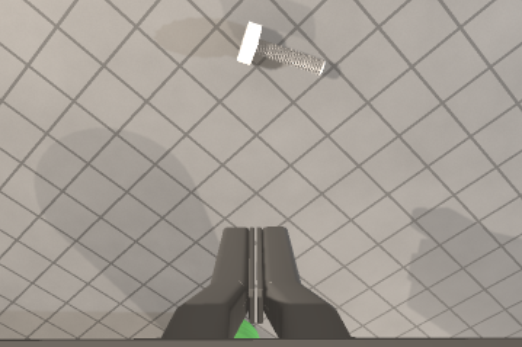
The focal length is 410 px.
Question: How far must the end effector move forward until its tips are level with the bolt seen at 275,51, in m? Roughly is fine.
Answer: About 0.10 metres.

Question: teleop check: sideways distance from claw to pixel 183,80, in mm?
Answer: 37 millimetres to the left.

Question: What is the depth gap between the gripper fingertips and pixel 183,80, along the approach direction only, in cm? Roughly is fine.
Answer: About 11 centimetres.

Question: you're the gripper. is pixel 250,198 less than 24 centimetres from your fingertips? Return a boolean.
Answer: True

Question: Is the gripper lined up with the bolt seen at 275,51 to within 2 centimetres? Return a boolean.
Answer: False

